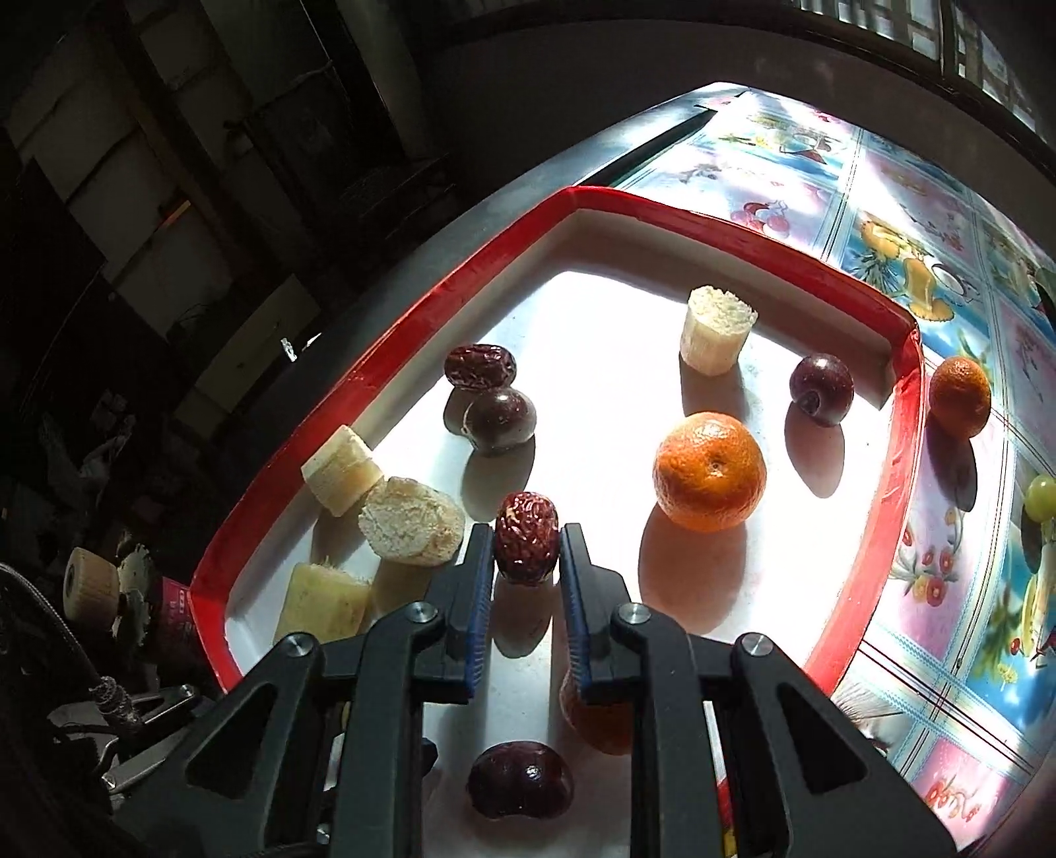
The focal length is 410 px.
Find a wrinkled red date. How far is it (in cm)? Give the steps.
Pixel: (526, 523)
Edge pixels: (525, 584), (527, 491)
Apparent size = √((527 − 525)² + (584 − 491)²) = 93 px
Physical size ≈ 2.9 cm
Depth = focal length × physical size ÷ apparent size = 410 × 2.9 ÷ 93 = 12.8 cm
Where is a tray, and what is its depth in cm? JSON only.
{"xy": [585, 287], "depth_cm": 19.6}
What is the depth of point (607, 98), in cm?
98.9
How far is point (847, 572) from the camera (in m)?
0.10
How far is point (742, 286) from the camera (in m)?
0.17
